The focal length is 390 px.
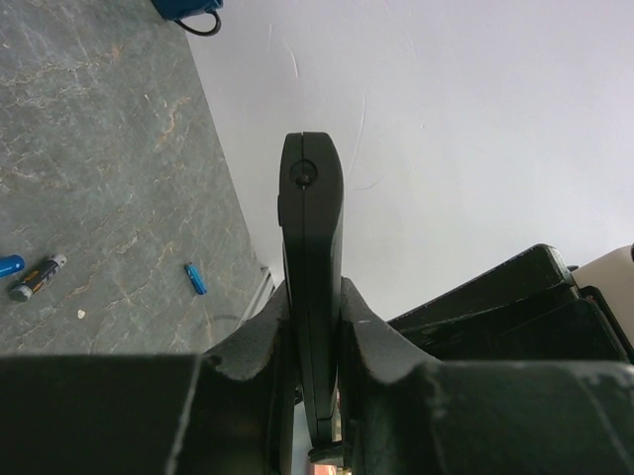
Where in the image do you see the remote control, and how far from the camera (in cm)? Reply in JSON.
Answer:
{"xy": [309, 198], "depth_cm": 7.9}

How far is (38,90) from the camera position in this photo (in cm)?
28.7

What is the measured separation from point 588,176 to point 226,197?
67.8 cm

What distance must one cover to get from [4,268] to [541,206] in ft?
2.67

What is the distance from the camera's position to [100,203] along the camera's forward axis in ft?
1.07

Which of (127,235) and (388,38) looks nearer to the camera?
(127,235)

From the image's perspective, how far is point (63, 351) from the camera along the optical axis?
0.25 metres

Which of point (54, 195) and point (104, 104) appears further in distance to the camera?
point (104, 104)

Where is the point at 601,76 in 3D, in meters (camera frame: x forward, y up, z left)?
(0.686, 0.289, -0.497)

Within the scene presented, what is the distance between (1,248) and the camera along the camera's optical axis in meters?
0.23

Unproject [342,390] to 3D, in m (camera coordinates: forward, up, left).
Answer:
(0.104, -0.041, -0.005)

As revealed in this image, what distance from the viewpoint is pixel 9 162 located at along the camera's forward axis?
0.812ft

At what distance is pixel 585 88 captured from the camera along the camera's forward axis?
2.270ft

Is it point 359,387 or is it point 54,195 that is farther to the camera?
point 54,195

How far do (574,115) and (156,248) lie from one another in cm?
74.2

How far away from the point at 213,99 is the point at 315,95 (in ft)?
0.61

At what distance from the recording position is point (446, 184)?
75.0 cm

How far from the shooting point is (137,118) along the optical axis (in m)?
0.42
